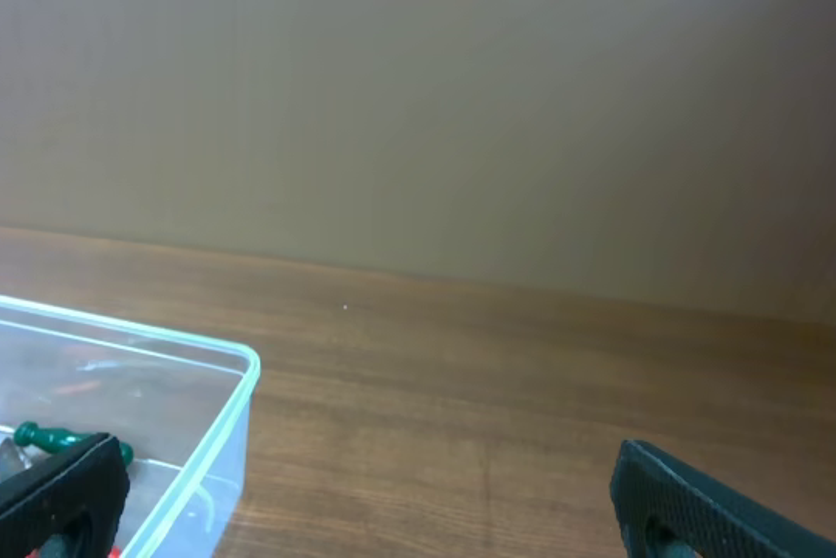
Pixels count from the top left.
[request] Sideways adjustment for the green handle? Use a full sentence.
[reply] The lateral offset of the green handle from the gripper fingertips is 20.0 centimetres left.
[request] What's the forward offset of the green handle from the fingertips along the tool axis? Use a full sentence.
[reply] The approach depth from the fingertips to the green handle is about 16.9 centimetres.
